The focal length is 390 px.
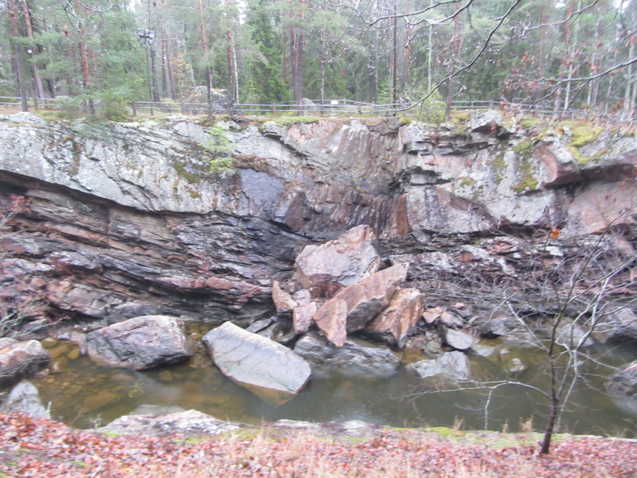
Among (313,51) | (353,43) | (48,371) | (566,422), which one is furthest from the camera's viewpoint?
(313,51)

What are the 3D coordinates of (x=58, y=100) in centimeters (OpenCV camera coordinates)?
(-1042, -553, 1545)

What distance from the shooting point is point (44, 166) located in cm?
1403

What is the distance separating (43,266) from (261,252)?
26.1 feet

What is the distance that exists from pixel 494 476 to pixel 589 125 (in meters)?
13.0

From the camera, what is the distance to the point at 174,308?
1573 cm

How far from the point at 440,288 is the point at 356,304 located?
4.60 m

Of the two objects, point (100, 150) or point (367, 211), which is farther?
point (367, 211)

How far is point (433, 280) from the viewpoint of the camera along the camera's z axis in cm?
1578

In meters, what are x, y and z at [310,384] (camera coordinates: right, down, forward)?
(-0.24, 4.25, 11.27)

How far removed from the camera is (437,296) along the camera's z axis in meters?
15.8

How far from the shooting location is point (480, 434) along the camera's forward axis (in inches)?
312

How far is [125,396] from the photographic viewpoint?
1048 cm

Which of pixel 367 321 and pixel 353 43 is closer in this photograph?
pixel 353 43

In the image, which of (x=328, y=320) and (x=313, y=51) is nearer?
(x=328, y=320)

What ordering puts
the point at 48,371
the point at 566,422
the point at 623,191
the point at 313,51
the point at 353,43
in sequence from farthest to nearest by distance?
1. the point at 313,51
2. the point at 623,191
3. the point at 48,371
4. the point at 566,422
5. the point at 353,43

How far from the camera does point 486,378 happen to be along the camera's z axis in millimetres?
11392

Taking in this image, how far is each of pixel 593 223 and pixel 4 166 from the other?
21.6 m

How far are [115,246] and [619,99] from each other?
15774 mm

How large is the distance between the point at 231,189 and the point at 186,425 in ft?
32.5

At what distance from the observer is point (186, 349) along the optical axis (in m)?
12.3

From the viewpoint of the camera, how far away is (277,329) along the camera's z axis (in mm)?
14307

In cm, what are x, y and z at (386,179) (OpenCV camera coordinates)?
(320, -278, 1806)
